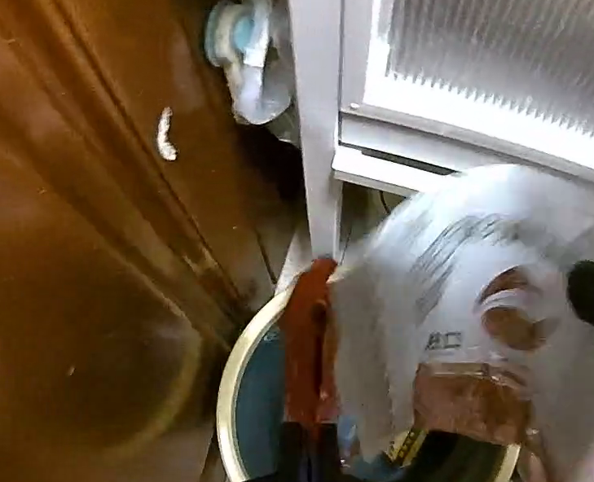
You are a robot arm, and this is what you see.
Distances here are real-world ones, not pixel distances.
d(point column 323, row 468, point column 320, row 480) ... 0.004 m
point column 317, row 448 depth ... 0.103 m
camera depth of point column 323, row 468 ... 0.095 m
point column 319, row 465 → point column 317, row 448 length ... 0.007 m
